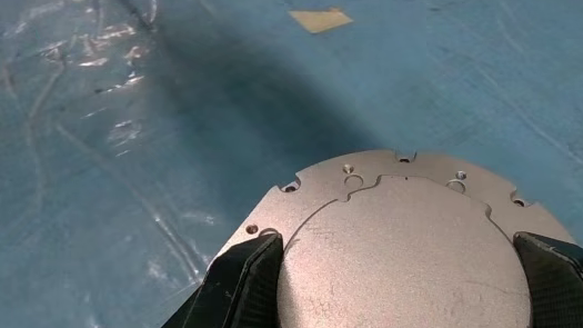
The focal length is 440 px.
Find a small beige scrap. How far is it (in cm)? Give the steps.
Position in the image: (317, 21)
Endpoints: (298, 22), (349, 18)
Apparent span = √((349 − 298)² + (22 − 18)²) = 51 px
Real span ≈ 2.7 cm
Distance = focal length × real span / apparent span = 440 × 2.7 / 51 = 23.3 cm
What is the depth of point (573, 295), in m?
0.076
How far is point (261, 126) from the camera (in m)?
0.183
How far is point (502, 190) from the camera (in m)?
0.114
